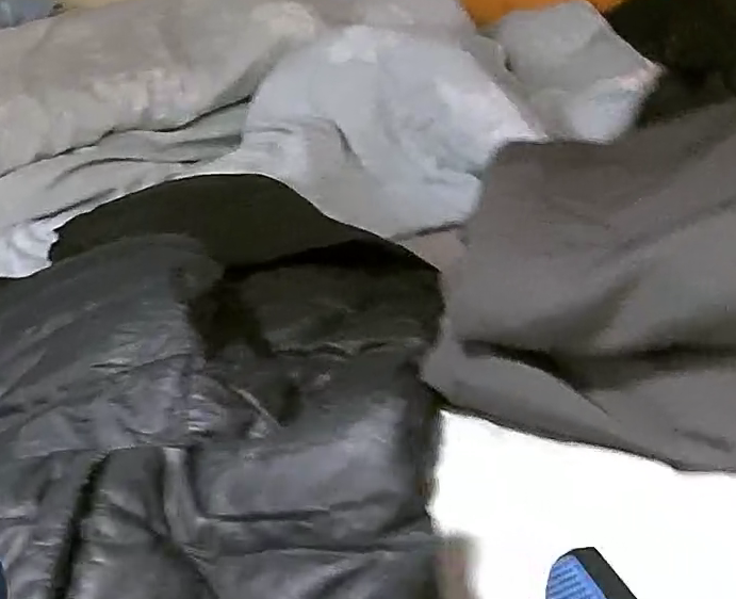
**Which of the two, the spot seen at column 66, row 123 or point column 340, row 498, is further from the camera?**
The spot seen at column 66, row 123.

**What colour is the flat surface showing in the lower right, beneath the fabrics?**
The flat surface there is white.

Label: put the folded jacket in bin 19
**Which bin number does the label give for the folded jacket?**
The label says the folded jacket goes in bin 19.

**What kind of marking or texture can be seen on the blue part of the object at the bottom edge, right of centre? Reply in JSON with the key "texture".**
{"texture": "ridged lines"}

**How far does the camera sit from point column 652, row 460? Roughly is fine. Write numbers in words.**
Twenty-four centimetres.

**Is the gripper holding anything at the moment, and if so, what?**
Nothing that can be seen

